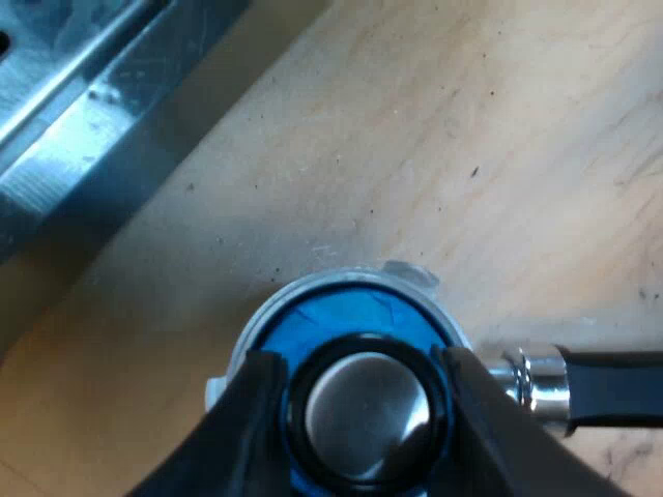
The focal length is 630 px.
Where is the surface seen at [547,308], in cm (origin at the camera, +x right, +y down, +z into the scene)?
(6.1, 1.3, 18.6)

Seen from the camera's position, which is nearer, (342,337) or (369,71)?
(342,337)

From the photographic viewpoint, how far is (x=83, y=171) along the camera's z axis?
136 mm

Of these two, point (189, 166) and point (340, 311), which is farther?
point (189, 166)

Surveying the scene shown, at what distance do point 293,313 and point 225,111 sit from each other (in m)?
0.07

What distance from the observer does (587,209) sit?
19.1 cm

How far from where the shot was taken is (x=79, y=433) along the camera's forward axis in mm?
157

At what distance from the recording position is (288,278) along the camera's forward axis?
0.17 metres

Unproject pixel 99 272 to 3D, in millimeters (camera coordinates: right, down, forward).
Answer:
(-61, 2, 160)

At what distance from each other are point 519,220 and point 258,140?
0.260 feet

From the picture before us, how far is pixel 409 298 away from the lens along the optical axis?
0.14 m

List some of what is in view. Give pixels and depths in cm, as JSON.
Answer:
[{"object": "blue tamper", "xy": [332, 316], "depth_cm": 13.5}, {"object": "dark handle", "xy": [611, 384], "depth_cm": 15.8}, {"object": "metal holder", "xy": [312, 282], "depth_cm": 13.9}, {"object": "espresso machine", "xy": [83, 114], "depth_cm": 12.4}]

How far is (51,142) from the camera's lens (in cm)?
12.2

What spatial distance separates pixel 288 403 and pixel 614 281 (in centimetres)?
12.5

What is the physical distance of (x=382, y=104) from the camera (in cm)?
17.9

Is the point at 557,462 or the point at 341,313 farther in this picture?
the point at 341,313

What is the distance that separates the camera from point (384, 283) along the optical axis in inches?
5.61

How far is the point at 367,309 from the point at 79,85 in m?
0.07
